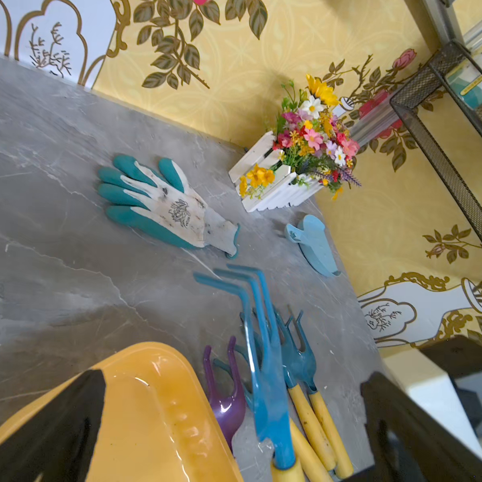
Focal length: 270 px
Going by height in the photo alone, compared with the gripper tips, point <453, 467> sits lower.
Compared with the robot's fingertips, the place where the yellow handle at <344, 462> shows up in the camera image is lower.
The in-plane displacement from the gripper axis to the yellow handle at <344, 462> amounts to 0.16 m to the right and 0.34 m down.
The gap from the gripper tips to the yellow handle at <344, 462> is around 0.40 m.
